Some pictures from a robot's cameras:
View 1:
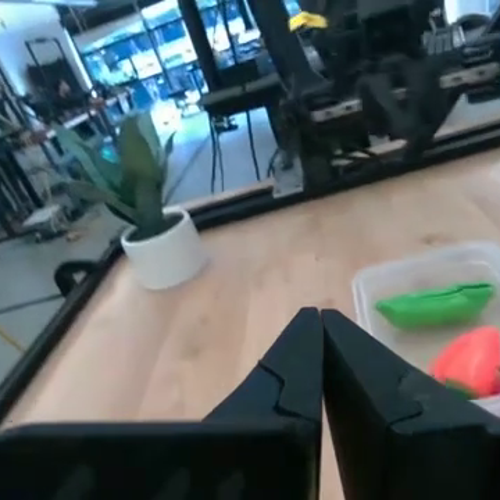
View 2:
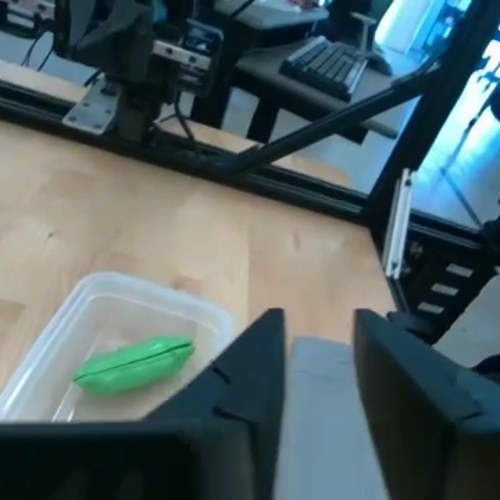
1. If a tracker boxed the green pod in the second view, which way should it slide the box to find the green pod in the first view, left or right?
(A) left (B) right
B
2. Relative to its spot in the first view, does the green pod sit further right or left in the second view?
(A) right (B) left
B
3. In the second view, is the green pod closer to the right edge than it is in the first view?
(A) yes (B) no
B
